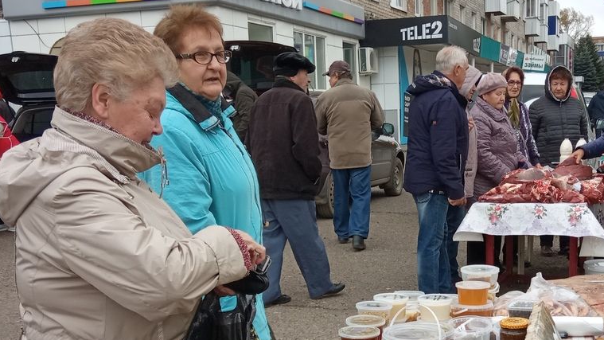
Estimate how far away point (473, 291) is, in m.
3.041
